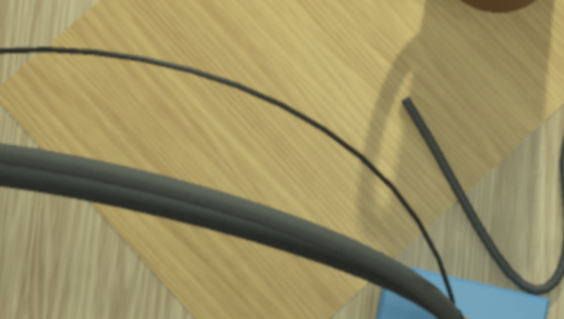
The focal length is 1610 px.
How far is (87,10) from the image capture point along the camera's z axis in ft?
3.482

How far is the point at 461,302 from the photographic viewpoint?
3.273ft

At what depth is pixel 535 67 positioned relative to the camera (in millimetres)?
1061

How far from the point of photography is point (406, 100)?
1047 millimetres

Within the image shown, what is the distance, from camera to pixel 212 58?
3.466 feet

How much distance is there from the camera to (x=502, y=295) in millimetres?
999

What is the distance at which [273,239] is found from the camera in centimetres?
90.9
